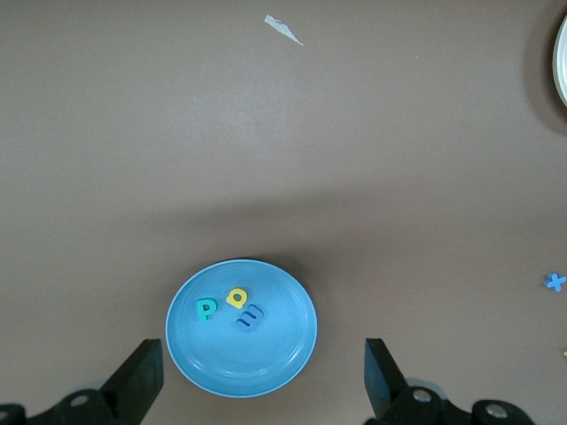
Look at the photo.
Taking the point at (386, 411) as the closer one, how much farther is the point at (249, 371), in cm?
37.5
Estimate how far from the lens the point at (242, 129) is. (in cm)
42.6
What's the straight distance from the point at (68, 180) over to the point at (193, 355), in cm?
27.8
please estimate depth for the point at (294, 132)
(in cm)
43.2
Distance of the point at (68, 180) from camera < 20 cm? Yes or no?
No.
